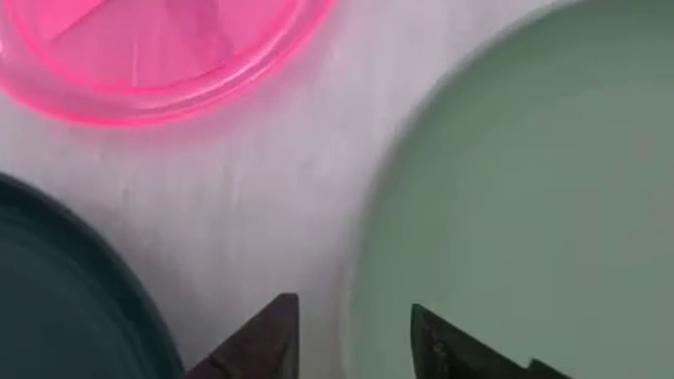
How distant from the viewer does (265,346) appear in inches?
3.08

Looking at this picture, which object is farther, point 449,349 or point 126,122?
point 126,122

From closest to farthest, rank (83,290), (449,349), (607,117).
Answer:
1. (449,349)
2. (83,290)
3. (607,117)

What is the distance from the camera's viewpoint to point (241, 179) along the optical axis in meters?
0.18

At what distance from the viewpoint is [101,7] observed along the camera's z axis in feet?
0.63

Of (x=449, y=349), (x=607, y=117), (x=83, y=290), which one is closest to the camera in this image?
(x=449, y=349)

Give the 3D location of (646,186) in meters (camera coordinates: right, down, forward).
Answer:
(0.099, -0.001, 0.174)

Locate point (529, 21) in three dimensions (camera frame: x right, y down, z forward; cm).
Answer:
(6.5, -5.7, 18.6)

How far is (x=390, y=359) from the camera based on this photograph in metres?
0.17

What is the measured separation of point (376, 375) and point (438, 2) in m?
0.13

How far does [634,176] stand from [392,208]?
78mm

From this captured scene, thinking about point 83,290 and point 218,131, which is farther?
point 218,131

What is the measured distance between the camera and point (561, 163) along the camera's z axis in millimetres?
176

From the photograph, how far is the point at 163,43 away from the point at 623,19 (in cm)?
16.0

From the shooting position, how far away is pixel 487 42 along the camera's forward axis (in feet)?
0.61

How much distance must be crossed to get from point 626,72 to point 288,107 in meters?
0.11

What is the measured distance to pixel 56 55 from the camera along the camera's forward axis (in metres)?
0.19

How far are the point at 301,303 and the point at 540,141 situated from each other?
0.10 metres

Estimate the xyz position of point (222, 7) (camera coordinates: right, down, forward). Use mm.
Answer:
(-42, -66, 191)

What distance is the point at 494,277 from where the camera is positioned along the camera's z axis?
0.557ft

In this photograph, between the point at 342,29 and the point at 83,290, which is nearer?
the point at 83,290

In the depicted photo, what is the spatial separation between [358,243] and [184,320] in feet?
0.21

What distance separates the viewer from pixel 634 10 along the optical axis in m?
0.19
